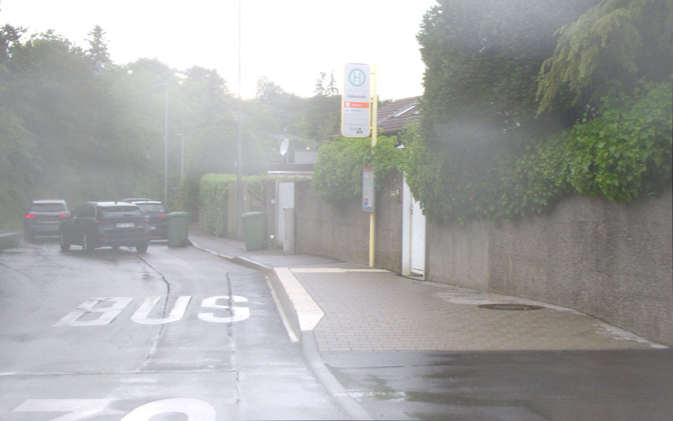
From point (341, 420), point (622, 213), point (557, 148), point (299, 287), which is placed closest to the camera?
point (341, 420)

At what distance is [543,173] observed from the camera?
13.8 m

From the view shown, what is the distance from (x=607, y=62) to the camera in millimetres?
11752

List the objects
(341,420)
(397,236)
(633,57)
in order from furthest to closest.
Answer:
(397,236) > (633,57) > (341,420)

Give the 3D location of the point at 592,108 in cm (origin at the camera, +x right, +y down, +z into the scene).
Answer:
(299, -113, 1391)

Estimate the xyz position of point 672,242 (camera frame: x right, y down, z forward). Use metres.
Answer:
(3.21, 0.34, 11.41)

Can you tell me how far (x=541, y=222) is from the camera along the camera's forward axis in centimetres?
1463

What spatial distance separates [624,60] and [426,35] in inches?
117

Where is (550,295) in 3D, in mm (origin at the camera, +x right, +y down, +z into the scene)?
(2586, 1066, 14396)

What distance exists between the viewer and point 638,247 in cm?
1214

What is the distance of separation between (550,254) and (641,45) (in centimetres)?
347

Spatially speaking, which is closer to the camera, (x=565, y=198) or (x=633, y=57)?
(x=633, y=57)

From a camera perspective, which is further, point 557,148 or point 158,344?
point 557,148

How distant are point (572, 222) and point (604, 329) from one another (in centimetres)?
186

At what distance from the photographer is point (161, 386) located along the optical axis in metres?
9.47

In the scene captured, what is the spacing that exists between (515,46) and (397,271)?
765 cm

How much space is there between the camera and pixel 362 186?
2286cm

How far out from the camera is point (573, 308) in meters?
13.7

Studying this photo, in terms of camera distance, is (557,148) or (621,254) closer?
(621,254)

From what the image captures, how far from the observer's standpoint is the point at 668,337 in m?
11.5

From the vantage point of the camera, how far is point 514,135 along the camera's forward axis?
624 inches

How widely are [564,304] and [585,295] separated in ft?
1.88

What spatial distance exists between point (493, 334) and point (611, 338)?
3.79ft
